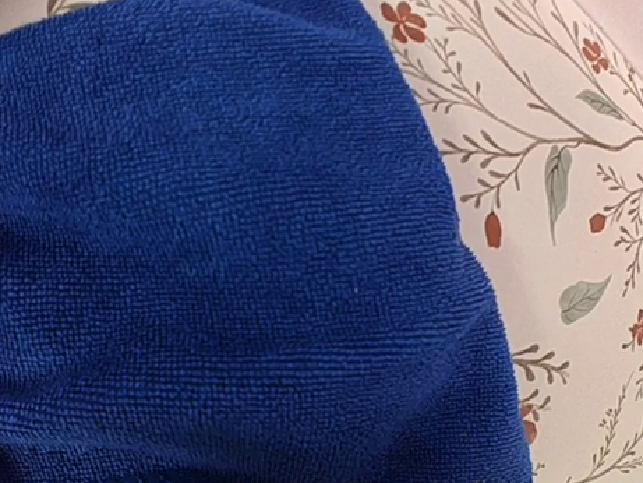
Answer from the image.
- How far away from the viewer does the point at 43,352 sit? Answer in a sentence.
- The camera is separated from the point at 43,352 by 7.4 cm.
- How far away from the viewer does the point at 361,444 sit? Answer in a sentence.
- The camera is separated from the point at 361,444 by 8.8 cm.
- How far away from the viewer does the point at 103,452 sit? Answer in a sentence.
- The camera is separated from the point at 103,452 by 8.5 cm.
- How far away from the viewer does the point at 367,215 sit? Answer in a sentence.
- The camera is separated from the point at 367,215 by 8.8 cm.
